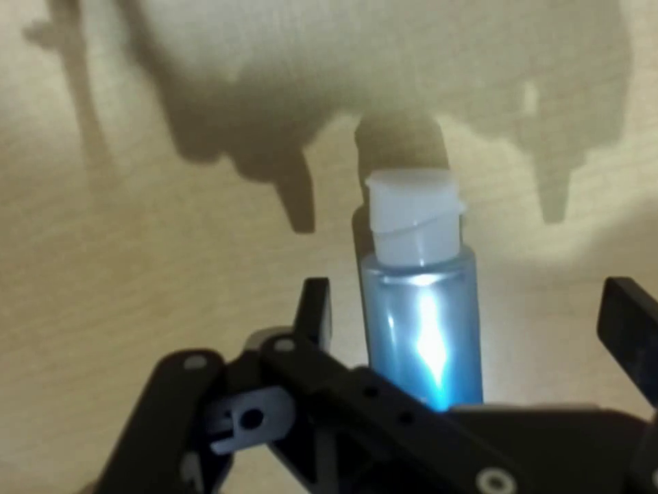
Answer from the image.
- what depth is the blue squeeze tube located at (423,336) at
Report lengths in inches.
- 6.6 inches
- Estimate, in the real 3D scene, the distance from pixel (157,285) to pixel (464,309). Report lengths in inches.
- 4.7 inches
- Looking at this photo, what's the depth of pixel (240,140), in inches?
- 7.2 inches
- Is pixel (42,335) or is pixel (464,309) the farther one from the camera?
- Pixel (42,335)
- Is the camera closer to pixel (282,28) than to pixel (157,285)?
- Yes
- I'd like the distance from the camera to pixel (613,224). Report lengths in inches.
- 7.4 inches
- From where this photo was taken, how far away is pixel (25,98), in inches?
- 7.1 inches
